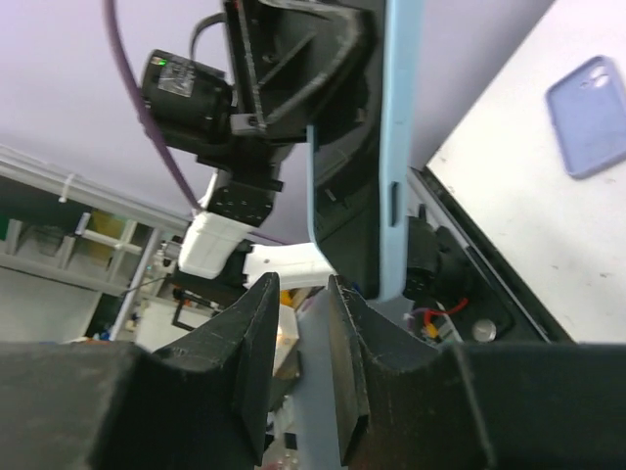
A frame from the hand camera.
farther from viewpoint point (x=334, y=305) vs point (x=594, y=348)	Point (x=334, y=305)
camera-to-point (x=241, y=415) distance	7.2 cm
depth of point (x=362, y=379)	6.5 cm
